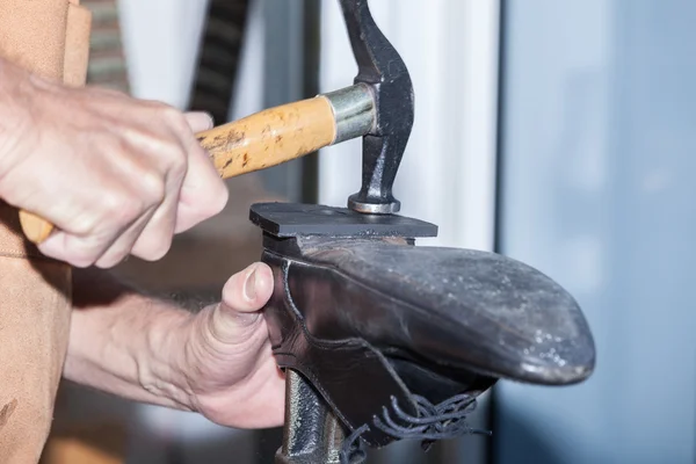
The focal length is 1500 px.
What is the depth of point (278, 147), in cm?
112.2
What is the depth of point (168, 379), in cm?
140.7
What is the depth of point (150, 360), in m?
1.416
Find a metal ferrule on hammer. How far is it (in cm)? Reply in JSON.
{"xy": [353, 111], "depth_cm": 113.9}
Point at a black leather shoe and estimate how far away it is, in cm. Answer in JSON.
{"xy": [414, 325], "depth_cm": 95.1}
